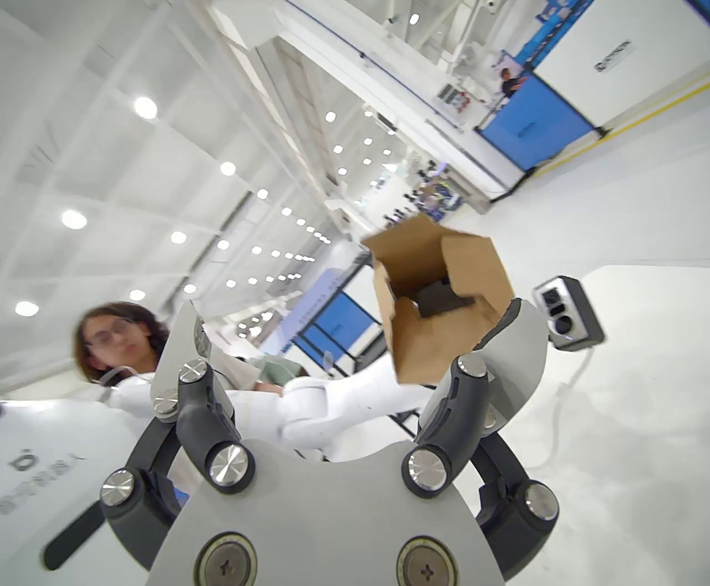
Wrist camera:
What's the 3D distance the carton seen at 438,288 to the point at 571,205 in m? Answer: 3.03 m.
What's the 3D distance the point at 573,131 to the point at 319,31 in m? Answer: 3.10 m.
What's the 3D distance the point at 406,179 to the point at 543,237 in m? Answer: 3.65 m.
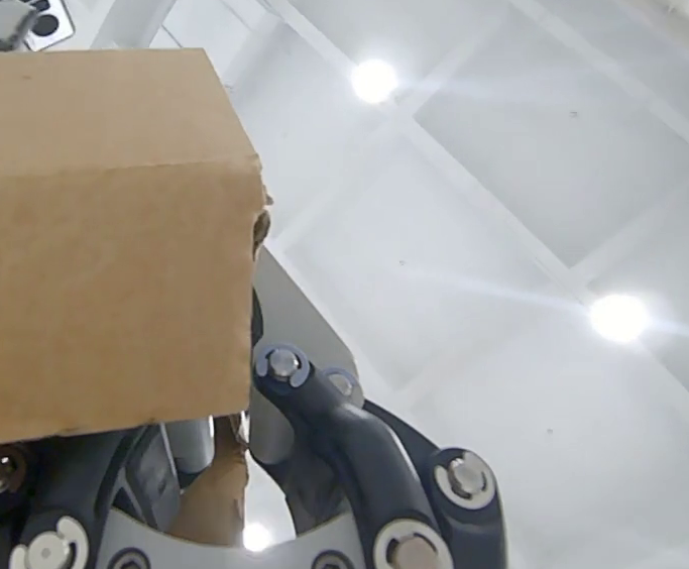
What's the 3D distance the point at 272,21 to the point at 52,115 in m? Answer: 6.05 m.
What's the 3D distance the point at 630,285 to the point at 211,28 in m? Answer: 5.09 m.
What's the 3D distance the point at 310,535 to the point at 605,539 in m? Answer: 5.53 m.
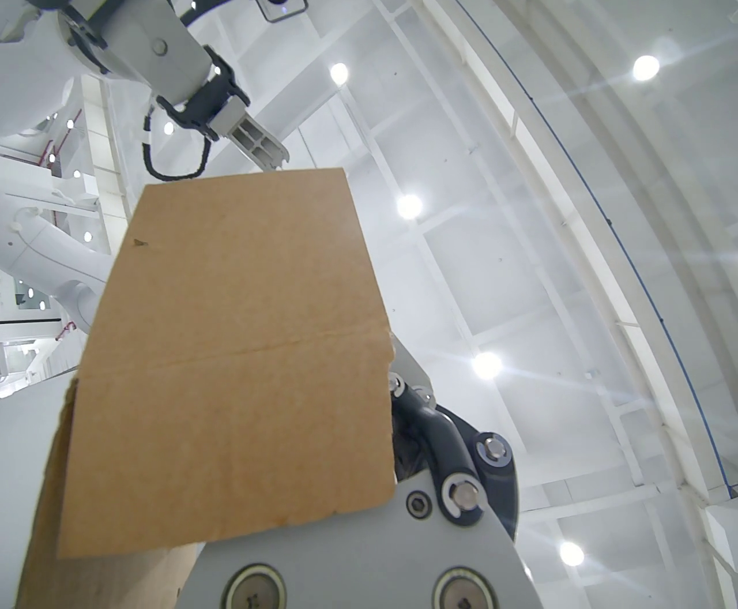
What's the 3D distance the point at 405,135 to the flat carton panel seen at 237,345 in m? Answer: 5.93 m.
What's the 3D distance the point at 485,343 to the point at 108,325 in m? Answer: 5.09 m.
What's the 3D distance the point at 440,211 to the point at 546,32 in m? Answer: 2.95 m.
